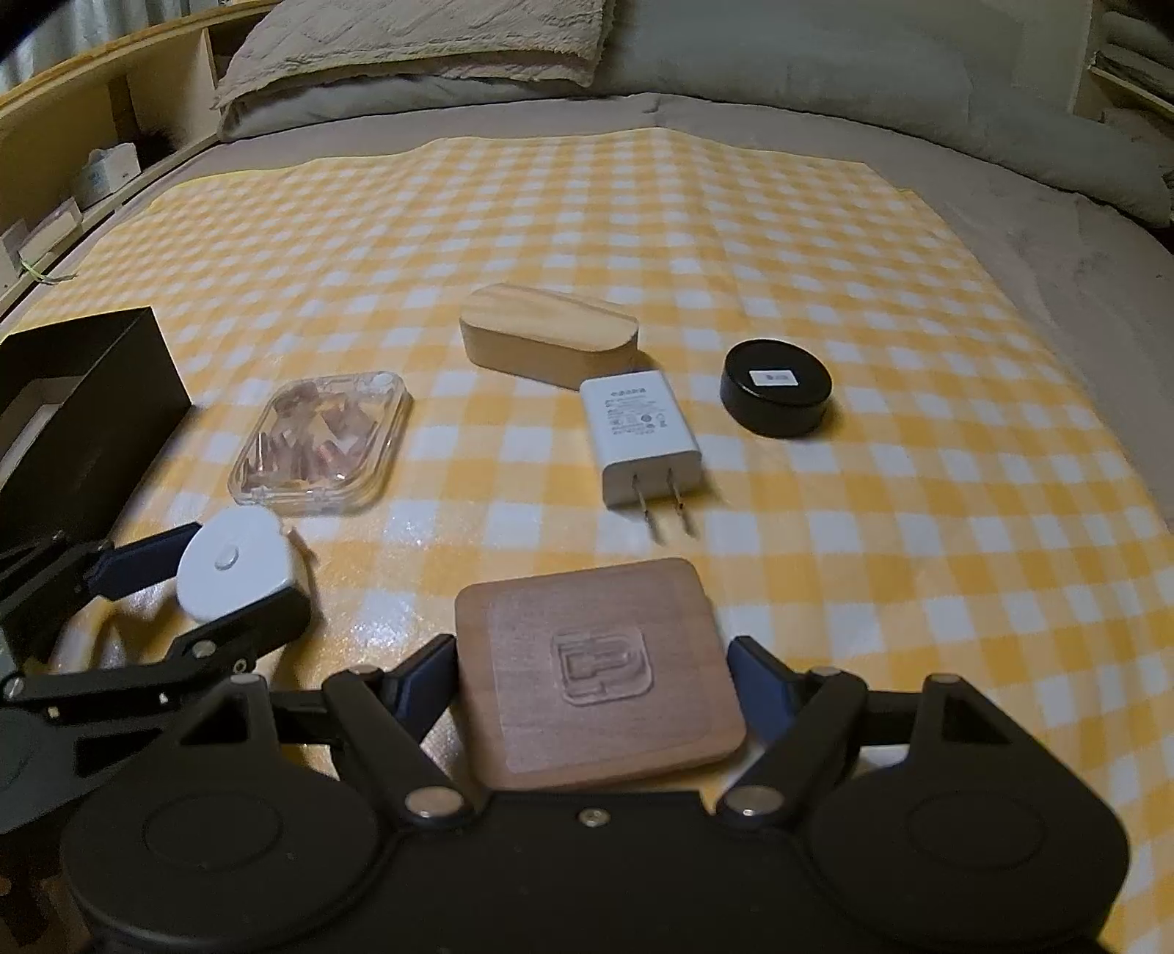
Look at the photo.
When the white charger plug and the square wooden coaster are compared by camera distance, the farther is the white charger plug.
The square wooden coaster measures 63mm across.
The real-world distance between the white charger plug at x=642, y=439 and the square wooden coaster at x=593, y=677 is approximately 93mm.
